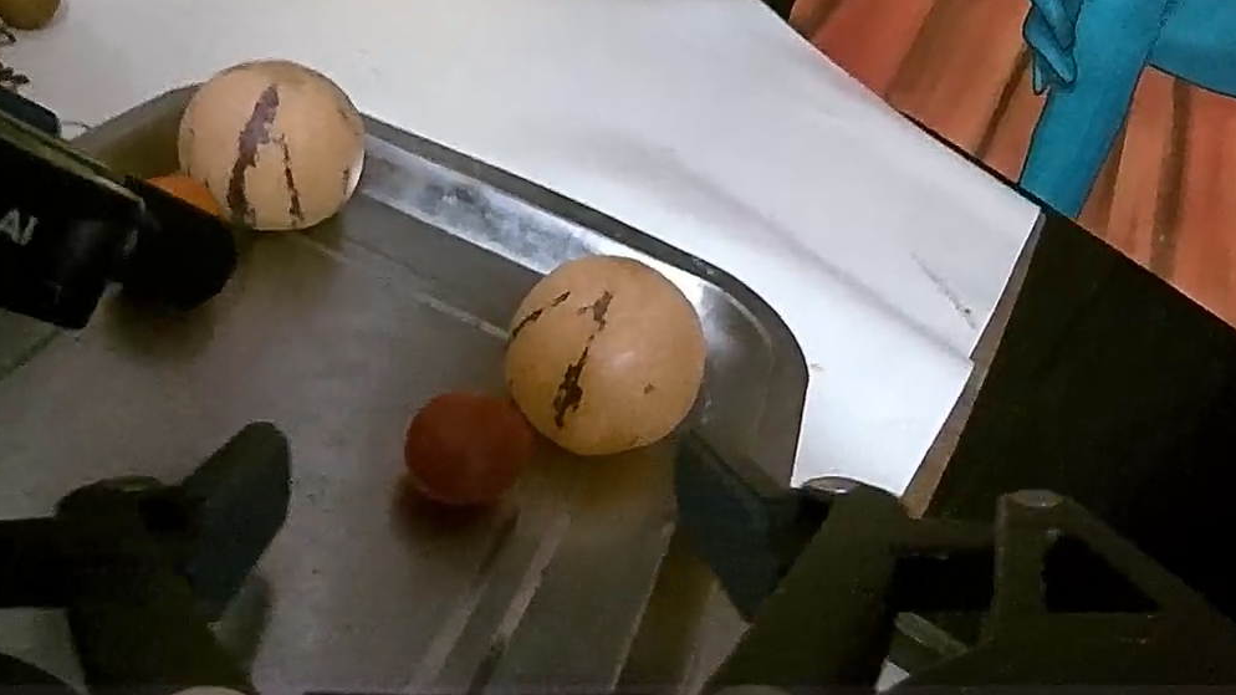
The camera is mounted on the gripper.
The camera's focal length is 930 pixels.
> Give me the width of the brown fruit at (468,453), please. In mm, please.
25 mm
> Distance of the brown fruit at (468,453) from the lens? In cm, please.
18.0 cm
